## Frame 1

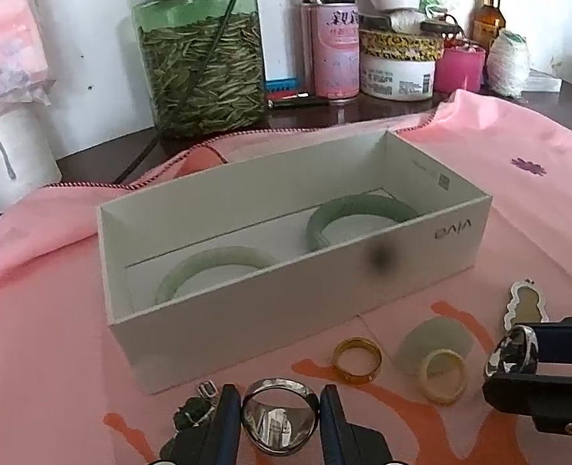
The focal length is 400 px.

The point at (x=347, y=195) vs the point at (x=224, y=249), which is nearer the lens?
the point at (x=224, y=249)
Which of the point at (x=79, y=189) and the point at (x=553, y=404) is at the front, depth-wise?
the point at (x=553, y=404)
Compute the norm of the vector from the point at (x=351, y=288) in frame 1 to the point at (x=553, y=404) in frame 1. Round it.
0.10m
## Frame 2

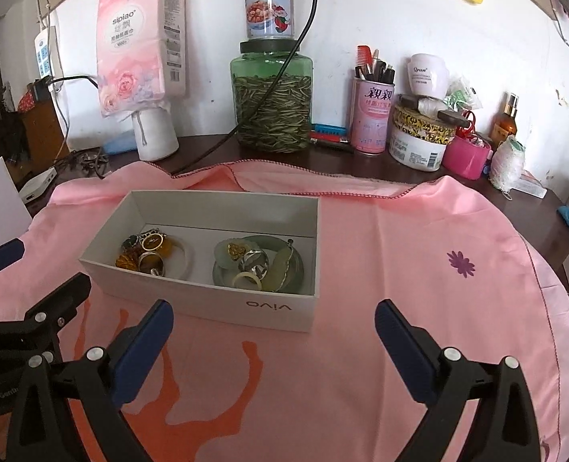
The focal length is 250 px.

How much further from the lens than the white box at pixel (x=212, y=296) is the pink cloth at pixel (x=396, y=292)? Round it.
0.03m
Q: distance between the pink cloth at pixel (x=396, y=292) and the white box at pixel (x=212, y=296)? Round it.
0.14m
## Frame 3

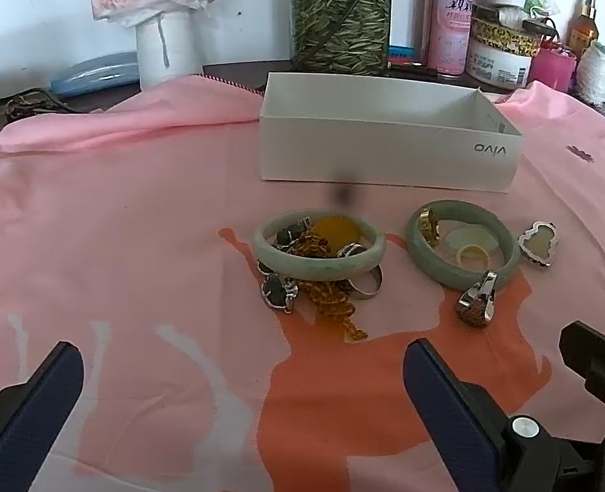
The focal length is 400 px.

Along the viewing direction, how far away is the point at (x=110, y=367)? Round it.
0.15m
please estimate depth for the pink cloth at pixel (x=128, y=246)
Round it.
0.21m
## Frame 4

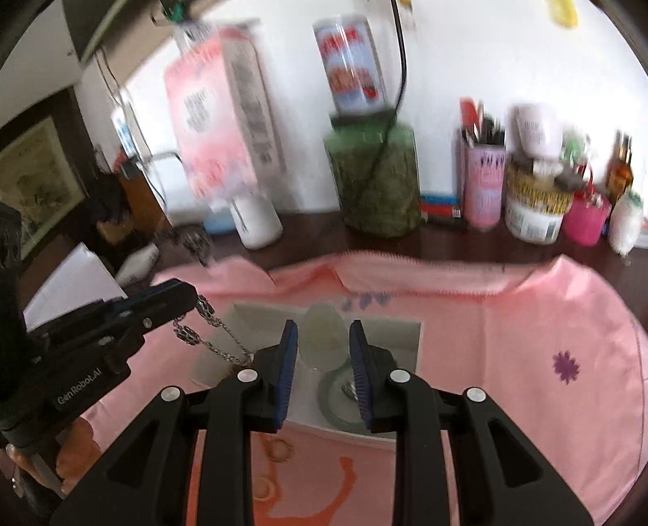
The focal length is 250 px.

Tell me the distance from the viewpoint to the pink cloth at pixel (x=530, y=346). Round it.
0.16m
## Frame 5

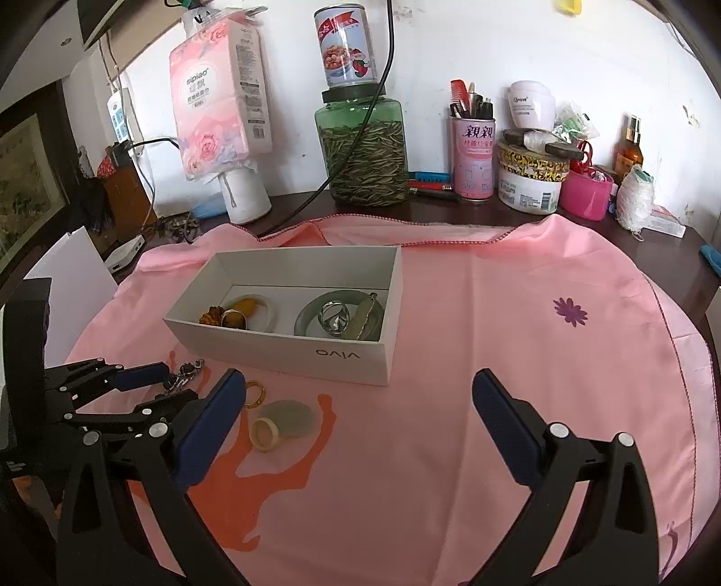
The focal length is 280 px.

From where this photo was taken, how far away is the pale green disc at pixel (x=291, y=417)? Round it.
0.17m
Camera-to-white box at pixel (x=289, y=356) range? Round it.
0.17m
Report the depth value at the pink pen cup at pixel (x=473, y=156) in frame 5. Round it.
0.31m
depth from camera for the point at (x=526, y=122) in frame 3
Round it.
0.37m
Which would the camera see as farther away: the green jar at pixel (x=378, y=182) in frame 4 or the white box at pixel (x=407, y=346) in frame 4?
the green jar
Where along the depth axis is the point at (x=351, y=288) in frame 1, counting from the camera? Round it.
0.17m
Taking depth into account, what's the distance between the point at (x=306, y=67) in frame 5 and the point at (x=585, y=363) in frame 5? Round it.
0.50m
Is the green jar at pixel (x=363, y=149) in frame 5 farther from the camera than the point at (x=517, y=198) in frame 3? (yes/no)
yes
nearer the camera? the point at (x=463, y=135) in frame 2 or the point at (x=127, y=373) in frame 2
the point at (x=127, y=373) in frame 2
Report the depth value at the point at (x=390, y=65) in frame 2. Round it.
0.29m
